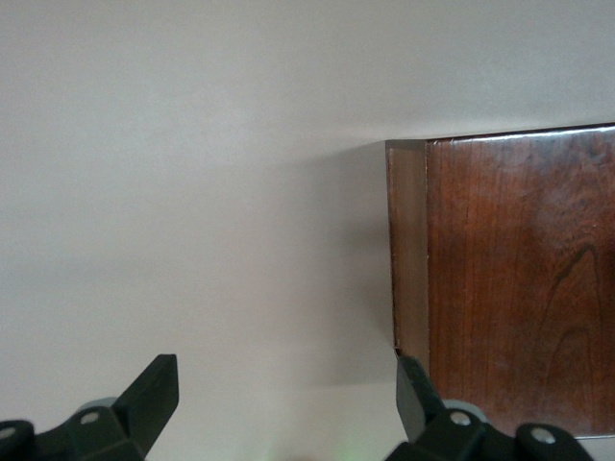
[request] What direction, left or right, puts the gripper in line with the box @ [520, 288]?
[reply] right
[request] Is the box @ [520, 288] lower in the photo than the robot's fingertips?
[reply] no
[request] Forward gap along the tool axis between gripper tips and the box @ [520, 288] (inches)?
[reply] 8.3
